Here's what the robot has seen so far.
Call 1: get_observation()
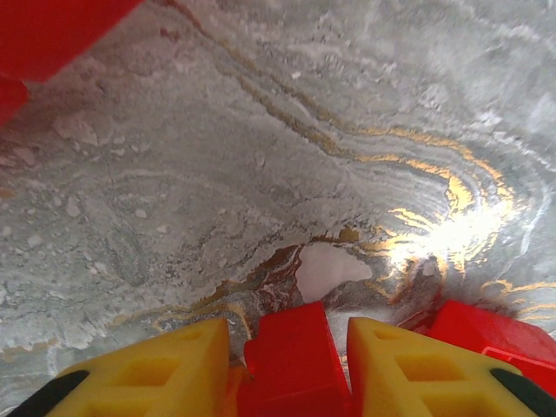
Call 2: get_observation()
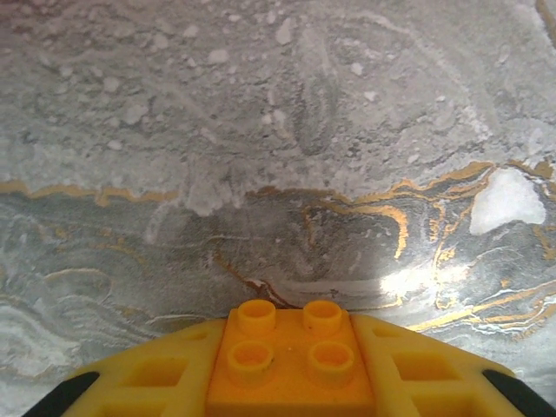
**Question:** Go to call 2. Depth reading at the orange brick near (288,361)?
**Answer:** 2.9 inches

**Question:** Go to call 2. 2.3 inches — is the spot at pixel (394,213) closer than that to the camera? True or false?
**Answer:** false

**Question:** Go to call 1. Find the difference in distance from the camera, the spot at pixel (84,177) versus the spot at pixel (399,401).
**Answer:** 1.4 inches

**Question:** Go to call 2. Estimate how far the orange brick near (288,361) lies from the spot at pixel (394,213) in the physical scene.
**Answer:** 1.8 inches

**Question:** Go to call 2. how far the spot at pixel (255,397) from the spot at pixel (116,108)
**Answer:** 2.7 inches

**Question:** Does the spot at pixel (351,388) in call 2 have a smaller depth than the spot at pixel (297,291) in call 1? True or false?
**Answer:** true

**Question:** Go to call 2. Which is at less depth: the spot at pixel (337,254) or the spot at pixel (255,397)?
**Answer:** the spot at pixel (255,397)

